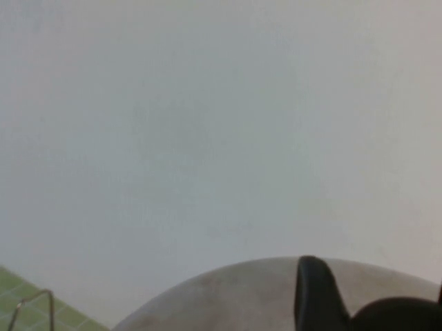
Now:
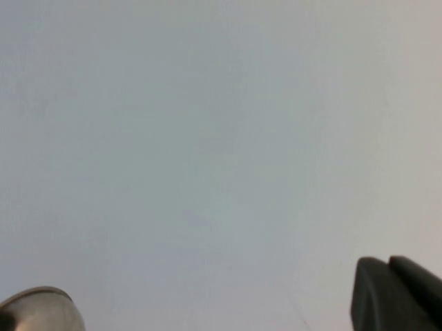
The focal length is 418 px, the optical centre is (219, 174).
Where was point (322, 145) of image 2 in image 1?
out of view
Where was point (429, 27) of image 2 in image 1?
out of view
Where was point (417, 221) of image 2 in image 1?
out of view
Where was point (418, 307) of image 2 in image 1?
on the gripper
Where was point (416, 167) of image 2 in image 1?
out of view
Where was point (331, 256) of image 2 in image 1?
out of view
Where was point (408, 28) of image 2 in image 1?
out of view
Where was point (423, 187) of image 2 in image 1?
out of view
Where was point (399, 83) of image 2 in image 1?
out of view
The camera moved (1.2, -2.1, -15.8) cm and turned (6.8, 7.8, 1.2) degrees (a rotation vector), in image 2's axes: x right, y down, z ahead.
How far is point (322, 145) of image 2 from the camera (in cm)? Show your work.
In image 1: out of view, so can't triangulate
Depth ≈ 48.7 cm
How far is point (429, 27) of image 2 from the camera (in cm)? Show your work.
In image 1: out of view, so can't triangulate
Depth ≈ 45.7 cm
